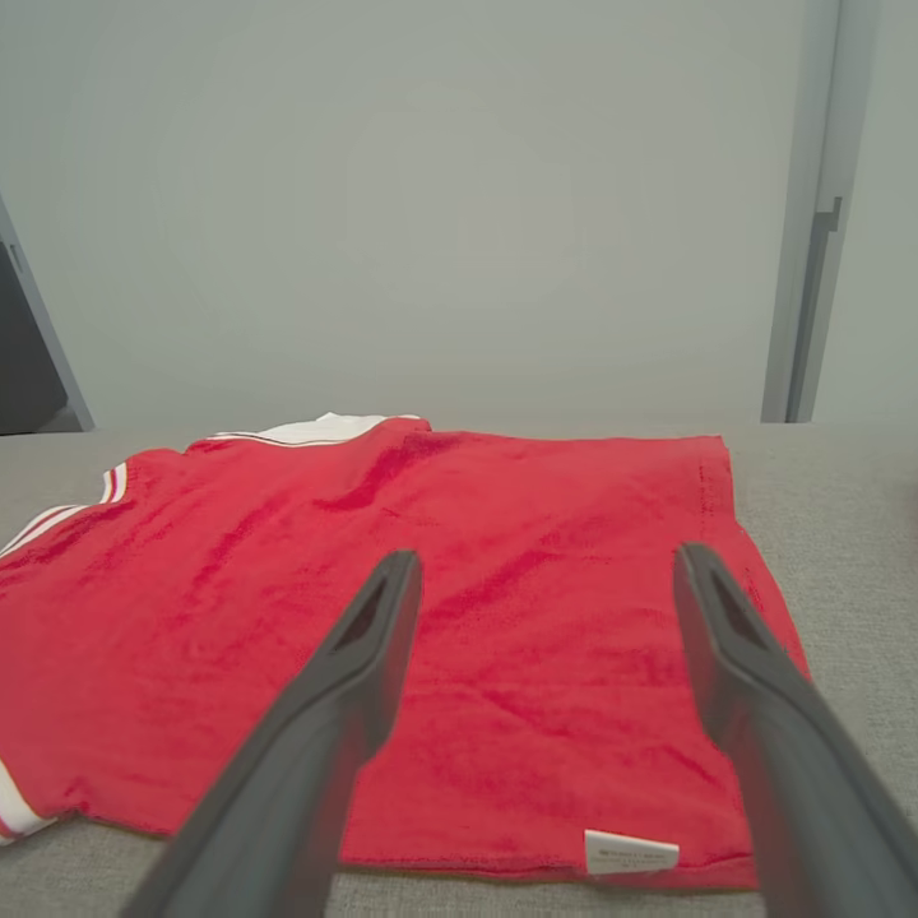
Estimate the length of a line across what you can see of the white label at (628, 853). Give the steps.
Physical size ≈ 2.8 cm
Edges: (585, 853), (678, 853)
Size in pixels = 678 - 585 = 93 px
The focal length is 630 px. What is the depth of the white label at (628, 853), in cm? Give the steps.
Depth = focal length * physical size / size in pixels = 630 * 2.8 / 93 = 19.0 cm
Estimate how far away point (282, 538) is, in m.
0.353
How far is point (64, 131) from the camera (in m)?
0.719
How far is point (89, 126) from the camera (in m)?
0.712
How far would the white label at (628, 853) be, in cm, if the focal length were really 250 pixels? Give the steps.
Depth = focal length * physical size / size in pixels = 250 * 2.8 / 93 = 7.5 cm
